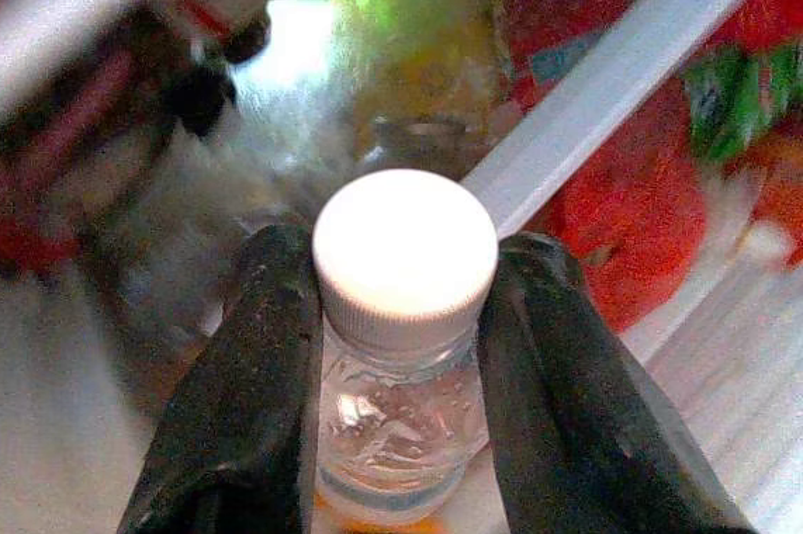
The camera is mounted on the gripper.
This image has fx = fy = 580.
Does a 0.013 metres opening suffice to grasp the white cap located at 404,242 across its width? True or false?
false
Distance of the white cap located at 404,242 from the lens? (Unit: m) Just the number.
0.085
